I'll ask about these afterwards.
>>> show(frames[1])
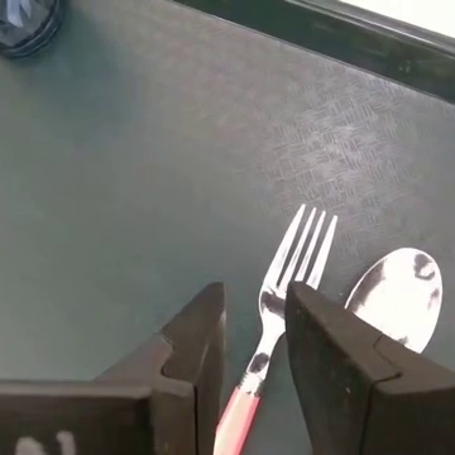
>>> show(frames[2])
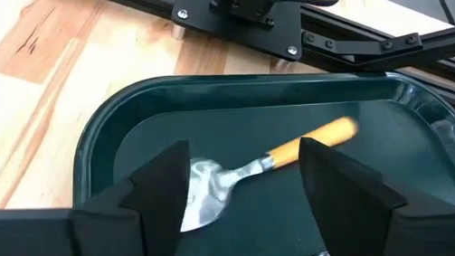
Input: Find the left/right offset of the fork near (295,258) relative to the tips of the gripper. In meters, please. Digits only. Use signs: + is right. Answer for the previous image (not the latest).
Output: 0.032
